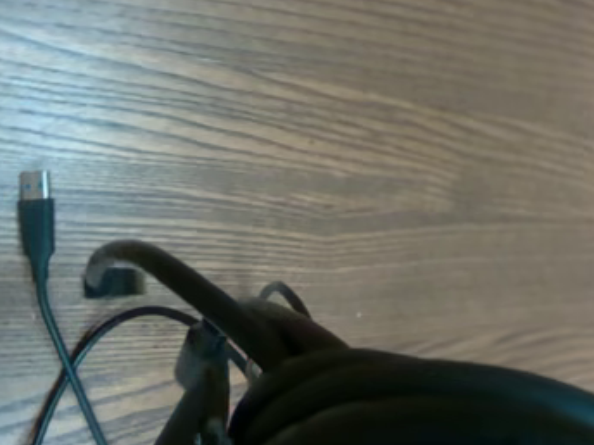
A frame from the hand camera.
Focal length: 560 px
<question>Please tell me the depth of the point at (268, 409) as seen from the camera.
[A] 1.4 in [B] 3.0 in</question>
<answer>B</answer>
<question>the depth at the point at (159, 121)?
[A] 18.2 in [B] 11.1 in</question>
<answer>B</answer>
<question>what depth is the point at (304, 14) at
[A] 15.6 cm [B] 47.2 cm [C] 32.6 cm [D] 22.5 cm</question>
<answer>C</answer>
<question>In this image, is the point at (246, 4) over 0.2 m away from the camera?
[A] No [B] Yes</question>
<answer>B</answer>
